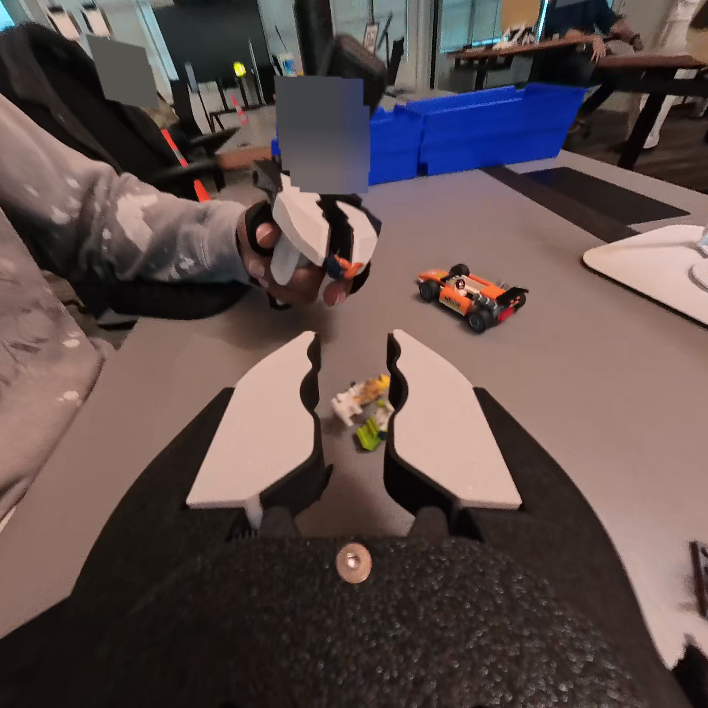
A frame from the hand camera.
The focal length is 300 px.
distance from camera to the grey table seen at [536, 383]: 0.22 m
how much farther the blue bin seen at [479, 126] is than the white board seen at [651, 268]: 0.25 m
pixel [528, 29] depth: 2.41 m
pixel [25, 434] depth estimate: 0.23 m
measured depth of pixel [606, 110]: 3.79 m
pixel [103, 683] camera distance: 0.04 m
